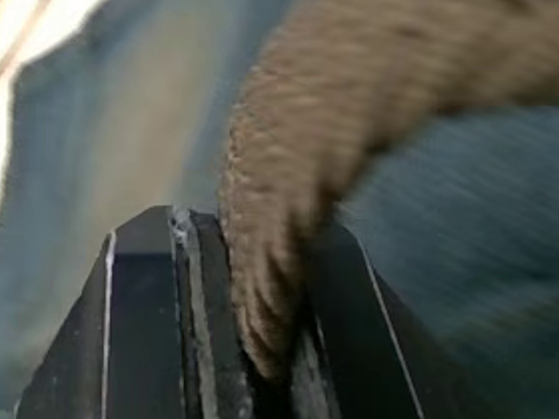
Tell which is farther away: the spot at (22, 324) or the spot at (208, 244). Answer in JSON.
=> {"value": "spot at (22, 324)"}
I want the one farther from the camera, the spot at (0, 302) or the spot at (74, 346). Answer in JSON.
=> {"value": "spot at (0, 302)"}
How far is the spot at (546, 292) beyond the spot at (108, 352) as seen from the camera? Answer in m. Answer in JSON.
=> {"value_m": 0.068}
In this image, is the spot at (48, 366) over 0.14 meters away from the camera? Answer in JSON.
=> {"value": false}
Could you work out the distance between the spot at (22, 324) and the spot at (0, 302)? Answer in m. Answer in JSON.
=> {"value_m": 0.043}
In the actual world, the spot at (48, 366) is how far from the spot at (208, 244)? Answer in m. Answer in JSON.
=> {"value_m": 0.019}
